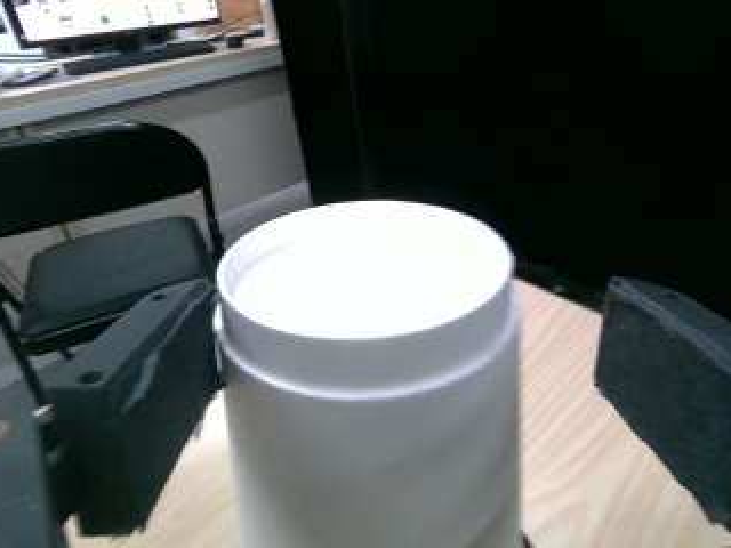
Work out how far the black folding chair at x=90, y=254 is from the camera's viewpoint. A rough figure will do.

112 cm

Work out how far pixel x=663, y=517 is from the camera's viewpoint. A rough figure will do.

30 cm

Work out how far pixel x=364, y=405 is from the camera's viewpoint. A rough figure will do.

10 cm

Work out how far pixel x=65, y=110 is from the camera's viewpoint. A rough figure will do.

122 cm

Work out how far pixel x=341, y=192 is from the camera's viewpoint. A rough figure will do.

154 cm

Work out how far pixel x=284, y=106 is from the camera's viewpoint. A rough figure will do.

167 cm

